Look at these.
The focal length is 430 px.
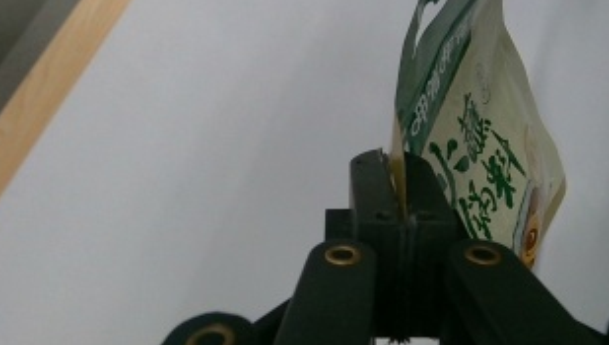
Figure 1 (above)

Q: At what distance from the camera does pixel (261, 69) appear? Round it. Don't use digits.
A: Thirteen inches.
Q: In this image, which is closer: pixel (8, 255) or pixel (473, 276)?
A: Pixel (473, 276).
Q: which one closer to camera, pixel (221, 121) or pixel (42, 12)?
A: Pixel (221, 121).
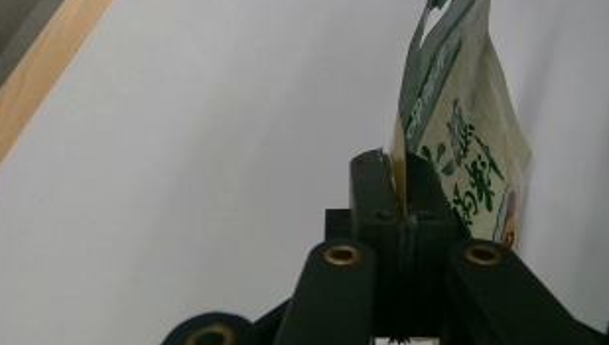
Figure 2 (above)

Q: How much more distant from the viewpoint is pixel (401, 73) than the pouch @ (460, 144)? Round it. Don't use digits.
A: Six inches.
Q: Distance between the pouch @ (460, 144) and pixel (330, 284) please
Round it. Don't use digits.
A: Four inches.
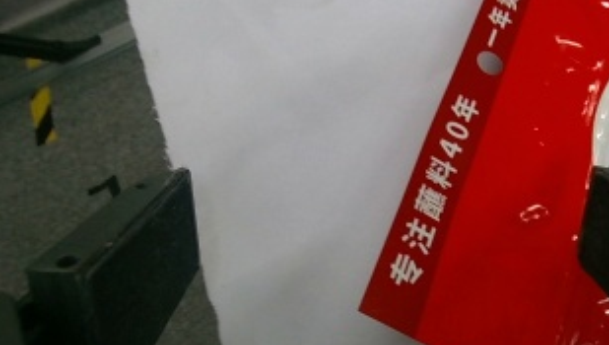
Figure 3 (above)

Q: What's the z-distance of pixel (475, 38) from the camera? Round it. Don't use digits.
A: Five inches.
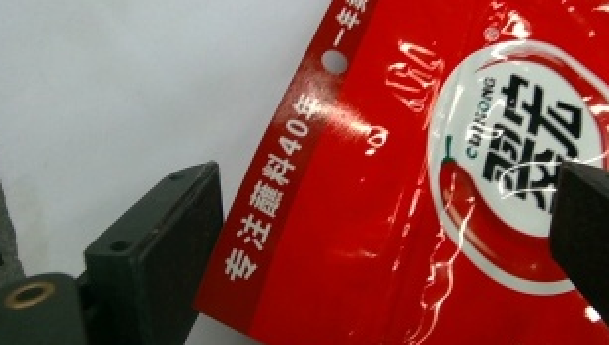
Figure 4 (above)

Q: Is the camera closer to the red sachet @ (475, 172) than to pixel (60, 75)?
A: Yes.
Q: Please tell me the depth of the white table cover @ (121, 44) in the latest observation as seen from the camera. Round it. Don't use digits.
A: Six inches.
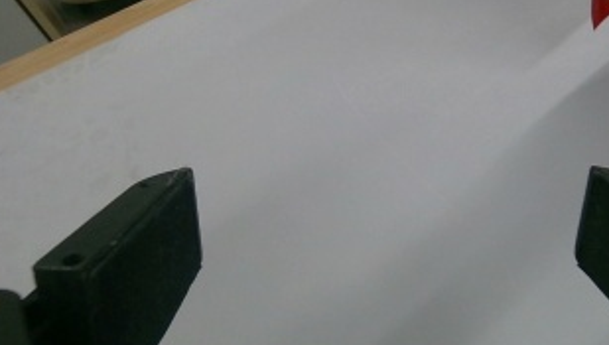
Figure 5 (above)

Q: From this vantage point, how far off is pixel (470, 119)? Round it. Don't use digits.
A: Nine inches.
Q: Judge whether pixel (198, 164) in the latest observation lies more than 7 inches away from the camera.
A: Yes.
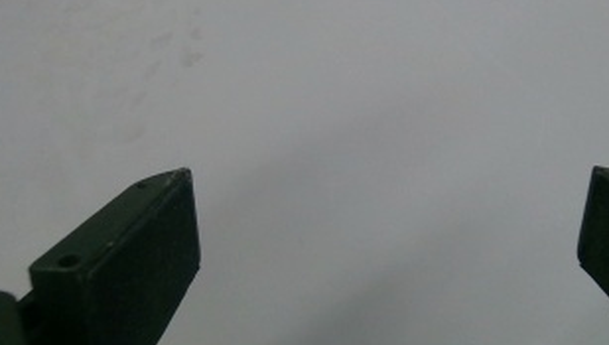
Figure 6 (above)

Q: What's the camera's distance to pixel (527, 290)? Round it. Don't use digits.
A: Five inches.
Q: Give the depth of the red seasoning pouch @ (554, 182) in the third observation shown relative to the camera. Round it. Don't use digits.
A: Four inches.
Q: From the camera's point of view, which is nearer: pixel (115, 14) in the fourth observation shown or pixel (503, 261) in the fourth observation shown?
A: Pixel (503, 261) in the fourth observation shown.
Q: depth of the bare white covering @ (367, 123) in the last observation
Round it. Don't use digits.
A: Seven inches.
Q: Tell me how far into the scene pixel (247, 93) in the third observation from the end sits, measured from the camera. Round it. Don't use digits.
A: Six inches.
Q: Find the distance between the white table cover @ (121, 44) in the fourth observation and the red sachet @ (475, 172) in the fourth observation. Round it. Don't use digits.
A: Five inches.
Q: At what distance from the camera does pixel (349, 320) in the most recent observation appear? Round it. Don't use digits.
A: Six inches.
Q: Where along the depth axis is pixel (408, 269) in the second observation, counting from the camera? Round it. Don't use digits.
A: Three inches.
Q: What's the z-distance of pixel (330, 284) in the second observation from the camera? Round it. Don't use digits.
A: Three inches.
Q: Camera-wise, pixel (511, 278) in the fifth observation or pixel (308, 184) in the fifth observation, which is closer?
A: Pixel (511, 278) in the fifth observation.
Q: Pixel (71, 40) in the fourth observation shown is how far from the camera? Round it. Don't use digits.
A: Six inches.
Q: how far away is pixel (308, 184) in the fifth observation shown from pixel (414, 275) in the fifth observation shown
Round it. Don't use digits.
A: Three inches.
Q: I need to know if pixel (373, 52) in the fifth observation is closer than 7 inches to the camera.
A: No.
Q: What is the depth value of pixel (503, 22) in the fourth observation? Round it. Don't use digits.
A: Six inches.
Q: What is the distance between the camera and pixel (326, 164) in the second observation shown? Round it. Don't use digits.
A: Eleven inches.
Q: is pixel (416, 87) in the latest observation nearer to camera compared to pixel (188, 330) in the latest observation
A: No.
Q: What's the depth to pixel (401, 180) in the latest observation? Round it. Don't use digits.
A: Seven inches.
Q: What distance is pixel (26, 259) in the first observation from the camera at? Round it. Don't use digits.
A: Thirteen inches.
